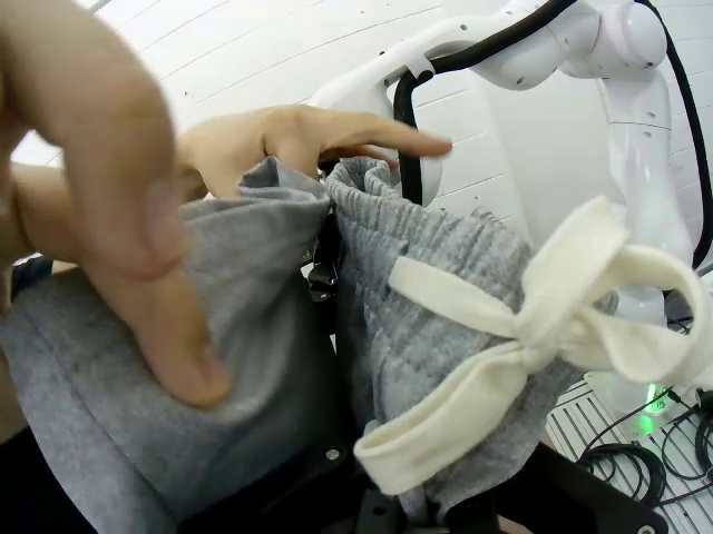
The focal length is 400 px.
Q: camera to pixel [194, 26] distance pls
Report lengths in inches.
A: 54.0 inches
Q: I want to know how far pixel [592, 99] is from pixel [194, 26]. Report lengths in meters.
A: 1.707 meters
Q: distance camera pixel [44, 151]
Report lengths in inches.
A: 60.0 inches
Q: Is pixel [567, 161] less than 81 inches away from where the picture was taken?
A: yes
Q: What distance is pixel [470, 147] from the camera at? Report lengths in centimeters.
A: 150.6 centimeters
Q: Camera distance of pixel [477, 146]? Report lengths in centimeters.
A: 150.3 centimeters
